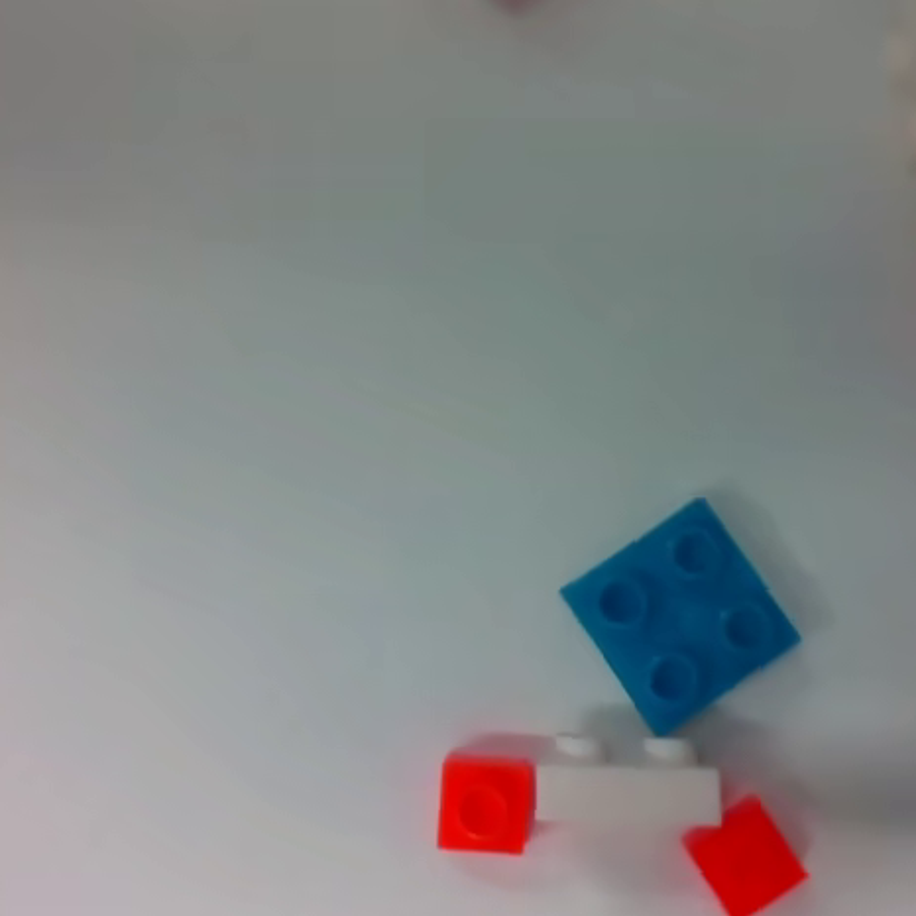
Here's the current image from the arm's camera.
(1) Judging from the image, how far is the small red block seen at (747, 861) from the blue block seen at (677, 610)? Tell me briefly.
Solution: Roughly 4.5 cm.
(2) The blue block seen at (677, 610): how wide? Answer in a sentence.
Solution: It measures about 3.0 cm.
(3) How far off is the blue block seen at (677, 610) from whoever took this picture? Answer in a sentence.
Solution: The depth is 20.8 cm.
